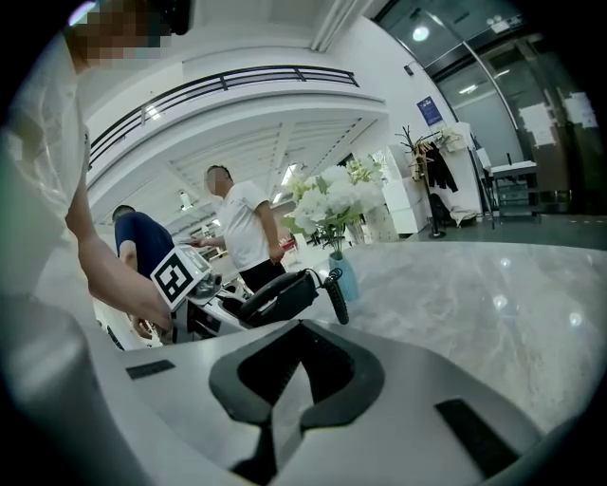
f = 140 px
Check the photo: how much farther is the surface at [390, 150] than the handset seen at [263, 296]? 1.8 m
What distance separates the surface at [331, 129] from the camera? 2.5 m
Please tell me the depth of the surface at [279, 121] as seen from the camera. 1.7 m
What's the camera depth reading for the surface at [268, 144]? 2.3 m
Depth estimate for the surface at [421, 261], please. 0.3 m
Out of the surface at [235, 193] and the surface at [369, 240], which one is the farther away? the surface at [369, 240]
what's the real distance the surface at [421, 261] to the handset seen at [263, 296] 0.4 m
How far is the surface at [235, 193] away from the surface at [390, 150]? 2.7 m
